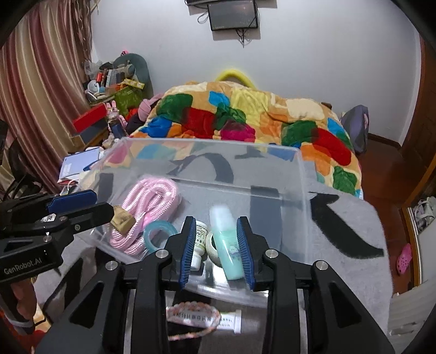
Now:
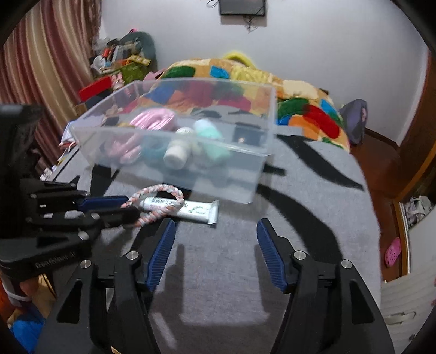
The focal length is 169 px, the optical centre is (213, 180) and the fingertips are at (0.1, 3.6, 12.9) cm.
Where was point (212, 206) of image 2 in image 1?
[235, 316]
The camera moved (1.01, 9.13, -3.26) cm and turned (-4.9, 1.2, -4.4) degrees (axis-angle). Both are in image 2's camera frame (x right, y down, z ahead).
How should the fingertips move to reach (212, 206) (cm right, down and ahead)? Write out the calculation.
Match in image 1: (235, 316)
Lens distortion: too large to triangulate
Depth by eye ≈ 15.7 cm
Right of the camera = (x - centre x) · depth / focal length = (212 - 213) · 15.7 / 169 = -0.1 cm
Down from the camera = (y - centre y) · depth / focal length = (206 - 180) · 15.7 / 169 = 2.4 cm
From the fingertips = (right, down, depth) - fingertips = (-0.1, 2.4, 15.7) - (0.1, 3.6, 12.9) = (-0.2, -1.2, 2.8) cm
Between the fingers? no
